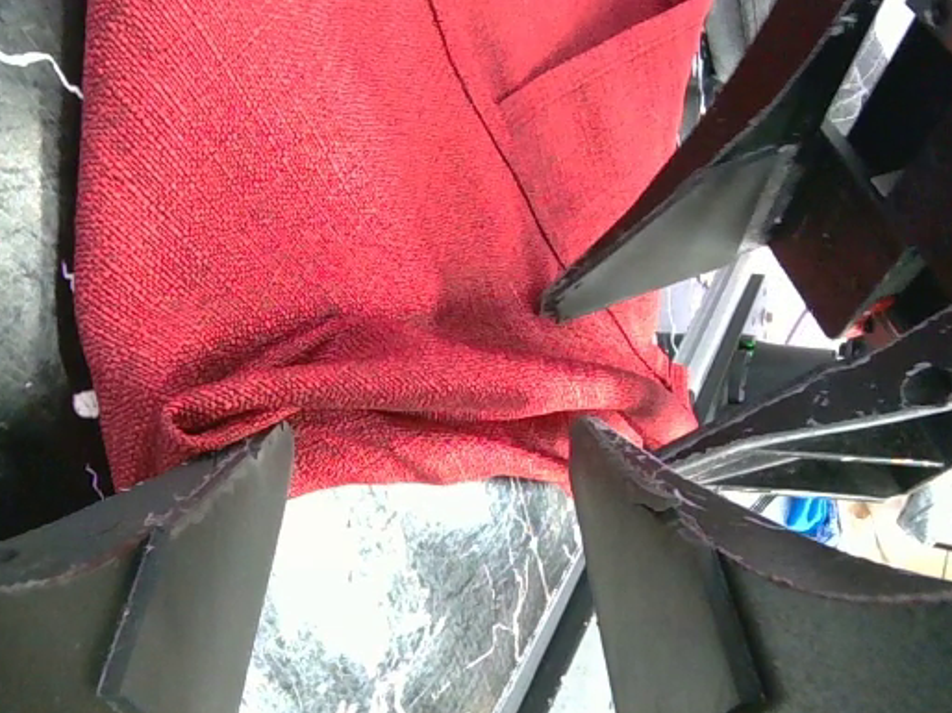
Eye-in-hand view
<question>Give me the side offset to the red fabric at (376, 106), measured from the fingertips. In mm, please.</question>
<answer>left: 11 mm</answer>
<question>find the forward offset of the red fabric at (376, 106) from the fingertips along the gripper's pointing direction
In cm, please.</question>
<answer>6.4 cm</answer>
